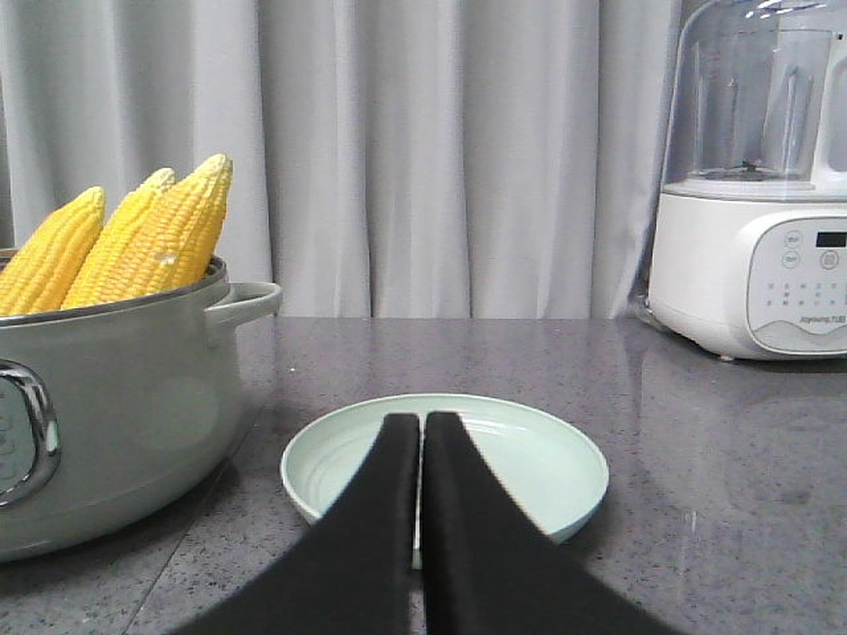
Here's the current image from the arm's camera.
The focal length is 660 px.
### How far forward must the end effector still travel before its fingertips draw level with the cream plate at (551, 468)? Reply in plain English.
Measured along the approach axis, the fingertips are short of the cream plate at (551, 468) by 25.5cm.

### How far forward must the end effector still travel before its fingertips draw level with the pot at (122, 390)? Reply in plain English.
Measured along the approach axis, the fingertips are short of the pot at (122, 390) by 20.0cm.

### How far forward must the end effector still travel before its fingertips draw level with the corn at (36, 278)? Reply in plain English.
Measured along the approach axis, the fingertips are short of the corn at (36, 278) by 32.4cm.

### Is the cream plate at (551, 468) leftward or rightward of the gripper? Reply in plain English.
From the hand's current position, the cream plate at (551, 468) is to the right.

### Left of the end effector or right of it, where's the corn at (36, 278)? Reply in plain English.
In this image, the corn at (36, 278) sits on the gripper's left.

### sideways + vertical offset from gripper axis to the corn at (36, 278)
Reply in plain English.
To line the gripper up with the corn at (36, 278) in its own frame, it should move 25.9cm left and 7.8cm down.

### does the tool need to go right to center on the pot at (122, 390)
nope

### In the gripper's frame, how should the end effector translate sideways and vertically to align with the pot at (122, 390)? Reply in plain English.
The sideways and vertical offset from the gripper's axis to the pot at (122, 390) is 15.3cm left and 9.6cm down.

